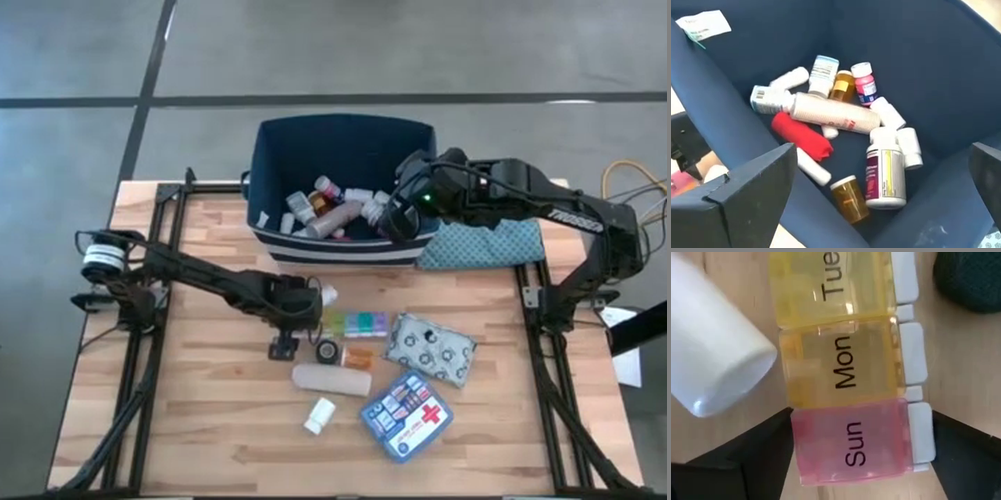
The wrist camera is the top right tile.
What lateral offset do the fingertips have to make up to be aligned with the orange vial near <851, 197>? Use a full sentence.
The arm's lateral step to align the jaws with the orange vial near <851, 197> is 35 millimeters to the left.
By how much should the gripper move forward to bring its tips level with the orange vial near <851, 197>? Use a full sentence.
Along the tool axis, the orange vial near <851, 197> sits beyond the tool tip by 216 millimeters.
Vertically, in the tool's frame, how far is it from the tool tip's line to the orange vial near <851, 197>? Use a full sentence.
Relative to where the jaws point in the wrist view, the orange vial near <851, 197> is 202 millimeters down.
